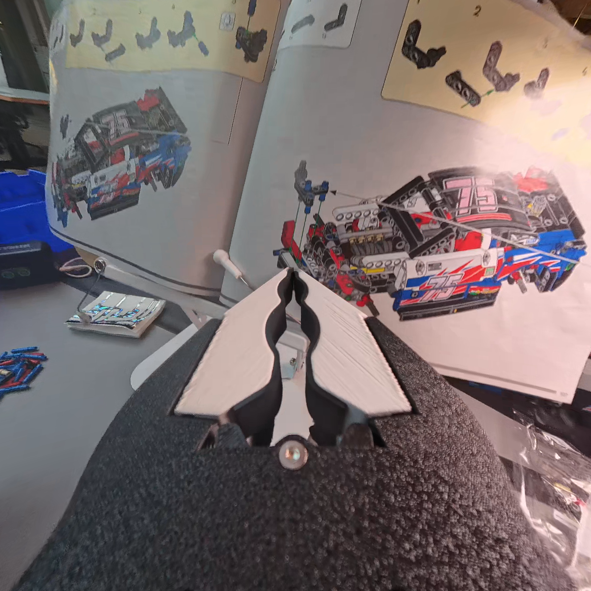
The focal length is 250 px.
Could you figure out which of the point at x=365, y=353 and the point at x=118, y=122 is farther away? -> The point at x=118, y=122
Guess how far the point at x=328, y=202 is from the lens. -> 14.2 centimeters
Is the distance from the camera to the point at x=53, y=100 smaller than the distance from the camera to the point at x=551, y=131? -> No
